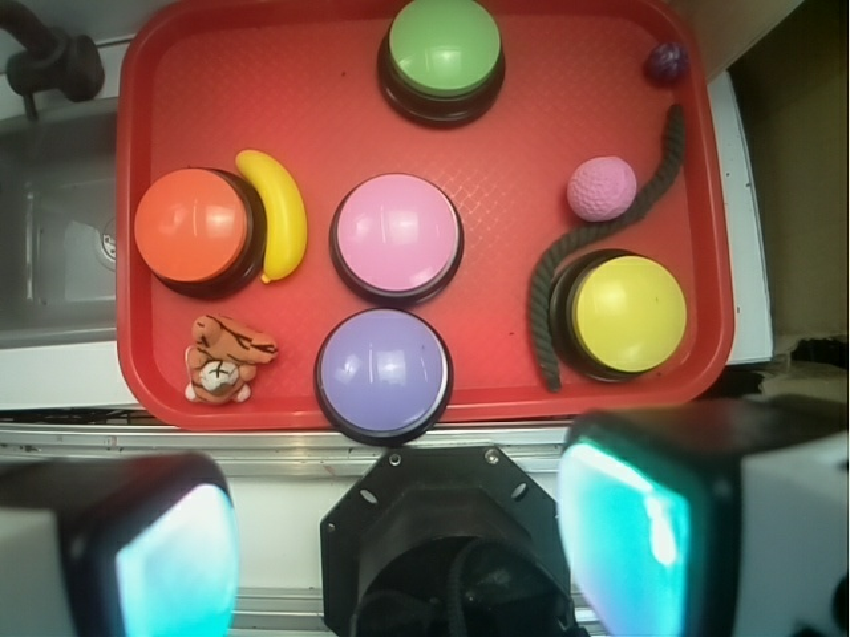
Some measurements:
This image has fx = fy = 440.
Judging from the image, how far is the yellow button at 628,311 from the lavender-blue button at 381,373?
15.1 cm
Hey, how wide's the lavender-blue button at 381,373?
7.8 cm
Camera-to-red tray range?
29.9 cm
